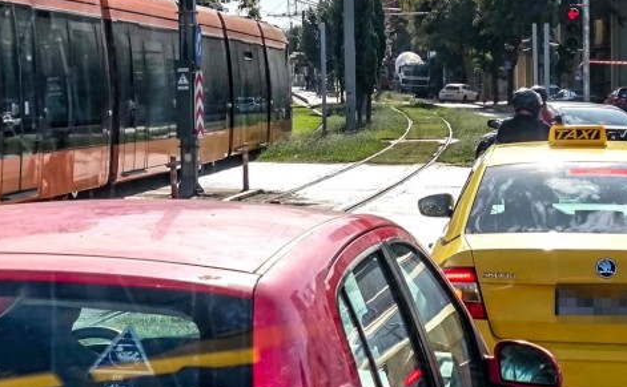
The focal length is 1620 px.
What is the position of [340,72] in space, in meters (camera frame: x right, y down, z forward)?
(0.89, -4.05, 54.61)

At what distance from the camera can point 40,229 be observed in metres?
3.43

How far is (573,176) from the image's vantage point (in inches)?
318

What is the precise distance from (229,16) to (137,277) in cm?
3195

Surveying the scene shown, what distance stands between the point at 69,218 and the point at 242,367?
3.03ft

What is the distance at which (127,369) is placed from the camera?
3.01 meters

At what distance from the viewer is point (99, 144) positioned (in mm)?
23608

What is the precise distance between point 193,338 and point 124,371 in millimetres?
156

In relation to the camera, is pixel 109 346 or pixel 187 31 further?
pixel 187 31

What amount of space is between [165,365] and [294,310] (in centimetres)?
26

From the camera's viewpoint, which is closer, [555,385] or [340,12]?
[555,385]

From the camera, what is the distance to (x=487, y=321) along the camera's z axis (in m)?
7.26

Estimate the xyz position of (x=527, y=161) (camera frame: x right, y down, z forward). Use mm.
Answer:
(1100, -163, 8365)

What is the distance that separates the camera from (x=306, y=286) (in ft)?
10.1

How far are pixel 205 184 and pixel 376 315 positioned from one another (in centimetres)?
2574

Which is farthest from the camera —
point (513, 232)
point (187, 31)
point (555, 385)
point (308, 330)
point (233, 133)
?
point (233, 133)

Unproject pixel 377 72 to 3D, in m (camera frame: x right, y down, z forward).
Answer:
(2.24, -4.24, 57.22)

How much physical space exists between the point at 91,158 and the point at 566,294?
16.5 m

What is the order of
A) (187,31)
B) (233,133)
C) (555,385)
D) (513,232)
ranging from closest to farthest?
1. (555,385)
2. (513,232)
3. (187,31)
4. (233,133)

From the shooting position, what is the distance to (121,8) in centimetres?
2495

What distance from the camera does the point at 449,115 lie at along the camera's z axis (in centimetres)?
7317

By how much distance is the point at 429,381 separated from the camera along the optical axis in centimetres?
382

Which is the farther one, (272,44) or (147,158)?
(272,44)
